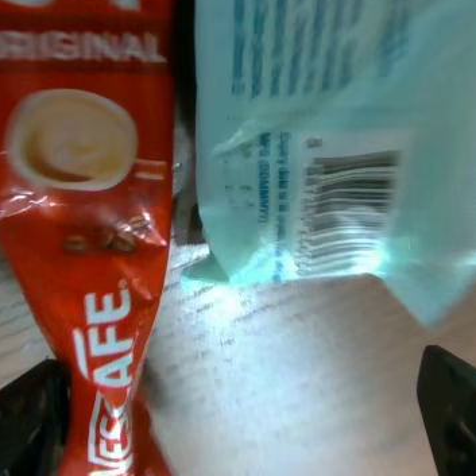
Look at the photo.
How far up or down in the gripper frame must the TCP shift to be aligned with the red packet? Report lengths in centimeters.

6.9 centimetres up

How much distance separates the camera from the red packet? Report lengths in centimeters.

~5.5 centimetres

Find the left/right offset of the red packet relative to the tips of the gripper. Report lengths in centimeters.

2.1 centimetres left

